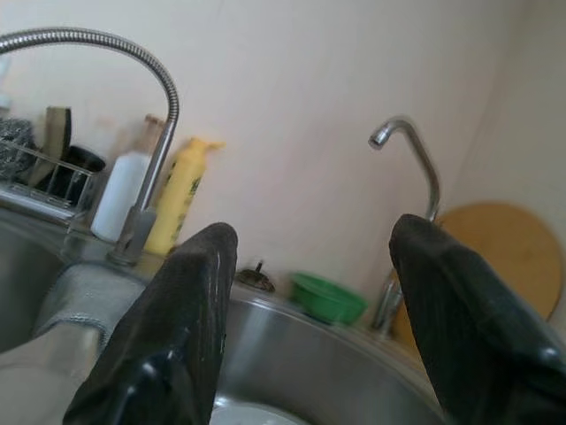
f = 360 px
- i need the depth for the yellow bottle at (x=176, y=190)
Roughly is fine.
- 54 centimeters
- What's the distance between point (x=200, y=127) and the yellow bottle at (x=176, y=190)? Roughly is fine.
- 12 centimeters
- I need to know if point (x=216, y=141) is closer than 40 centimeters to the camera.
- nope
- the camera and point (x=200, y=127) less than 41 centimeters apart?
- nope
